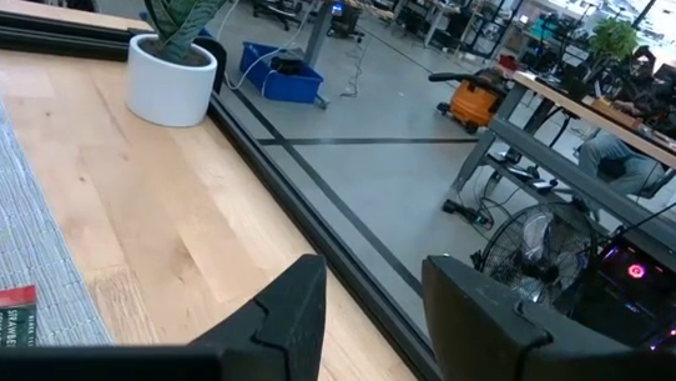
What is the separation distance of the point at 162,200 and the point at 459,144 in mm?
3616

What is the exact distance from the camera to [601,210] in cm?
214.3

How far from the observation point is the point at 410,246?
2.116m

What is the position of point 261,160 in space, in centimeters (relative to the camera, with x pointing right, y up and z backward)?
(-8.8, 3.4, -46.3)

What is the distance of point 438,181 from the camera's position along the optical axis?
9.488 feet

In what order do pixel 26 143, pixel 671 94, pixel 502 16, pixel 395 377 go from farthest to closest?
pixel 502 16 → pixel 671 94 → pixel 26 143 → pixel 395 377

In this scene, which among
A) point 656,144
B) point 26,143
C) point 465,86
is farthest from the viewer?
point 465,86

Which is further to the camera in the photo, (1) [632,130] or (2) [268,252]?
(1) [632,130]

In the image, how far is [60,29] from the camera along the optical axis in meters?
0.534

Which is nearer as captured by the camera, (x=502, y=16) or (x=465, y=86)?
(x=465, y=86)

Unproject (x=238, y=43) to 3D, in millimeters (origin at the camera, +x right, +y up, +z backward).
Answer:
(-853, 1263, -3464)

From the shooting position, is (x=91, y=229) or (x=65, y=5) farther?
(x=65, y=5)

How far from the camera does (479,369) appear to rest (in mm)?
73

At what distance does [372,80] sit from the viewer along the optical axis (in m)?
4.276

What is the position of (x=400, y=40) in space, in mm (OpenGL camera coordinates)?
(876, 2085, -5632)

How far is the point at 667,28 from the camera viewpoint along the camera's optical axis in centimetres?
359.3

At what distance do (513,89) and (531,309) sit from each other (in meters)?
2.823

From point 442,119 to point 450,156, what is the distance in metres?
0.888

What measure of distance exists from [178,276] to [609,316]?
2.279 metres

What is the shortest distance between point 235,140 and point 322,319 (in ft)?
1.401

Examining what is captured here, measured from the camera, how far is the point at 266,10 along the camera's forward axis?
174.17 inches

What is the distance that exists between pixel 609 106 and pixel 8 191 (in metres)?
2.457

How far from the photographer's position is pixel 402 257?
6.588 ft
